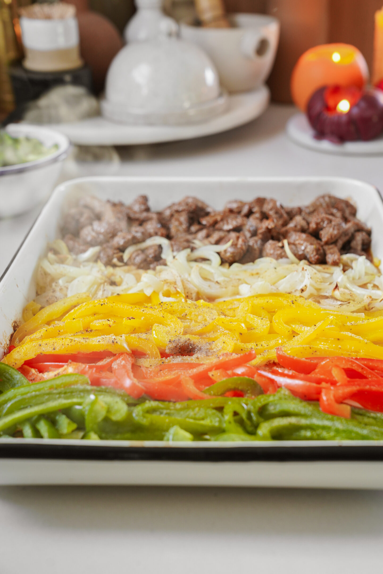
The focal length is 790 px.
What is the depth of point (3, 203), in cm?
78.3
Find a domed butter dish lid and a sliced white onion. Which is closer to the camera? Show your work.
Domed butter dish lid: at (162, 85), depth ~ 89.7 cm
Sliced white onion: at (148, 244), depth ~ 72.0 cm
Comparison: 72.0 < 89.7
Closer: sliced white onion
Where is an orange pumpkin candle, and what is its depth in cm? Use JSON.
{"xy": [327, 70], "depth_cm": 100.3}
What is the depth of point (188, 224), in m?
0.738
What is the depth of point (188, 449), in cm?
51.1
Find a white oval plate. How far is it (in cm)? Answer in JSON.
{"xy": [166, 134], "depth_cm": 90.6}
